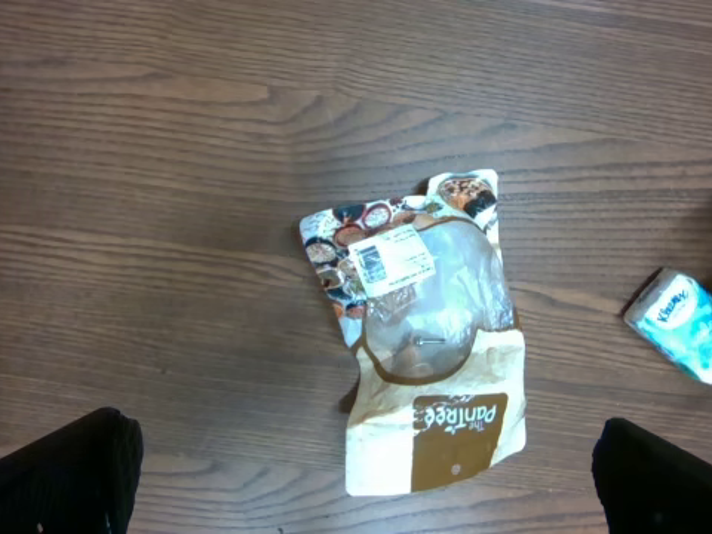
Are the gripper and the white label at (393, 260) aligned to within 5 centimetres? no
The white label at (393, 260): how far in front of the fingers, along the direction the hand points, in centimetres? 21.6 centimetres
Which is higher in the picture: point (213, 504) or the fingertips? the fingertips
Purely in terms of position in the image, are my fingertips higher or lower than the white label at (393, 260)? lower
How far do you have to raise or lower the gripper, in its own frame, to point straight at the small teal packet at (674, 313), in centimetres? 11.0 centimetres down
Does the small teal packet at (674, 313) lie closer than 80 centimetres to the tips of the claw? yes
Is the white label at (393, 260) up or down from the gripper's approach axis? down
